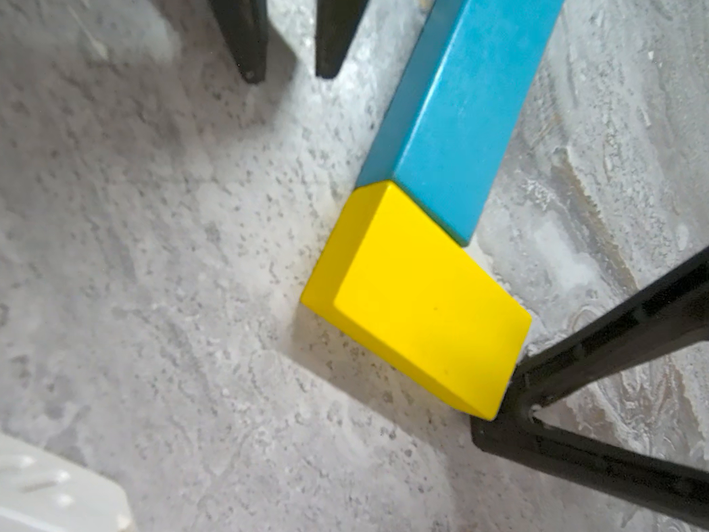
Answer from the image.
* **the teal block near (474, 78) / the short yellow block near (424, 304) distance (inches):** 2
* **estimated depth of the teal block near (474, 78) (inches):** 4
